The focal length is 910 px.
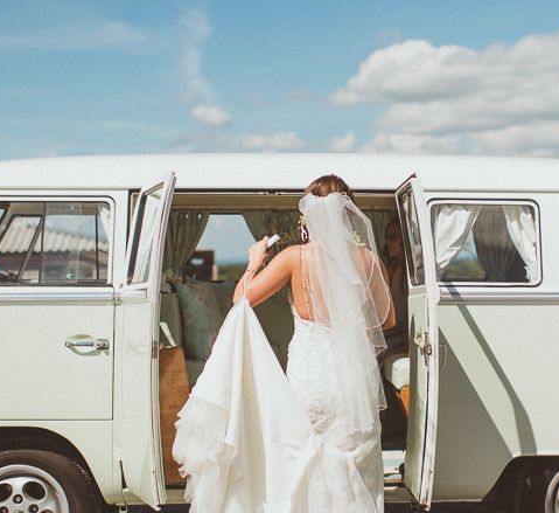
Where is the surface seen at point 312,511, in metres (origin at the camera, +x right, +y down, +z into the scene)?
(0.17, 1.31, 4.70)

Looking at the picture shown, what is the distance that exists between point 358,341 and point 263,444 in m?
0.75

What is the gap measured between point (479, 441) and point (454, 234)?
126 centimetres

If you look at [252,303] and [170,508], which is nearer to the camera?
[252,303]

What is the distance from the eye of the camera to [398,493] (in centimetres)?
535

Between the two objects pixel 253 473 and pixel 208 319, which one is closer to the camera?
pixel 253 473

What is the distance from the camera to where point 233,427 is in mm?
4733

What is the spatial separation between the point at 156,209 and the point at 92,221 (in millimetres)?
777

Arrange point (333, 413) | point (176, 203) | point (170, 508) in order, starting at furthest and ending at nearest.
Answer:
point (170, 508) → point (176, 203) → point (333, 413)

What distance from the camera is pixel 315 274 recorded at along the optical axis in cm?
492

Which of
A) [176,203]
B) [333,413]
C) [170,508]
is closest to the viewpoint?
[333,413]

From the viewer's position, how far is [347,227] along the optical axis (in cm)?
491

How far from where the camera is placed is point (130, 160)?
5.72m

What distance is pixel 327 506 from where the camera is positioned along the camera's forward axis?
15.4 ft

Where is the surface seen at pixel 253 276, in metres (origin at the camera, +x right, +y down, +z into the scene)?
(-0.14, 0.11, 5.06)

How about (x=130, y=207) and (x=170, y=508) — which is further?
(x=170, y=508)

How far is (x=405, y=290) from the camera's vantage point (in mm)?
6881

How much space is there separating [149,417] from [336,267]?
132 centimetres

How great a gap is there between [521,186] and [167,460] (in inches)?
108

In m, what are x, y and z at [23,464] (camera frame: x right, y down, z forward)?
(-1.51, 1.23, 5.37)

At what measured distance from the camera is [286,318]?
7730mm

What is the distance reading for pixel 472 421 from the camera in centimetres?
549

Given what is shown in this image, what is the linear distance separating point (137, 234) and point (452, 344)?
6.57ft
